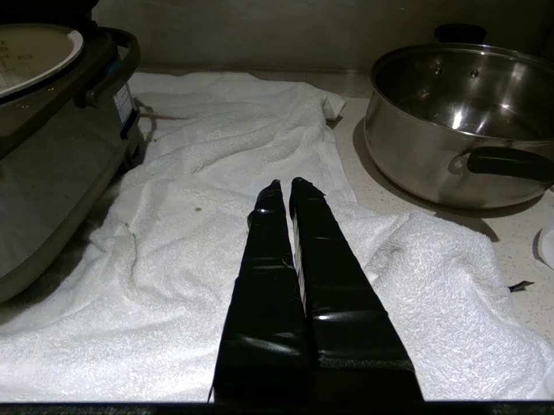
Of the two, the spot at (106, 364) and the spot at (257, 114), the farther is the spot at (257, 114).
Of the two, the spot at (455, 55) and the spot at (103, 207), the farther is the spot at (455, 55).
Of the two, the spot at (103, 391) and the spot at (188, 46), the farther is the spot at (188, 46).
